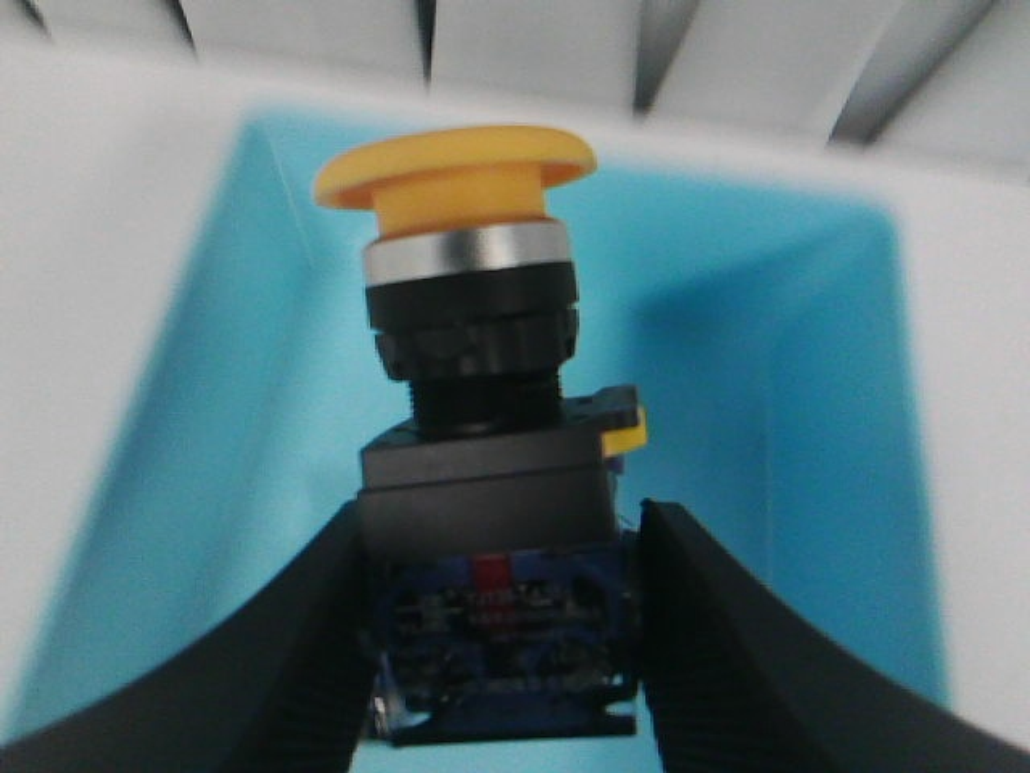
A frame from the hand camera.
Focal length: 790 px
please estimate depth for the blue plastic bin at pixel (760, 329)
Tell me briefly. It's 367 millimeters away.
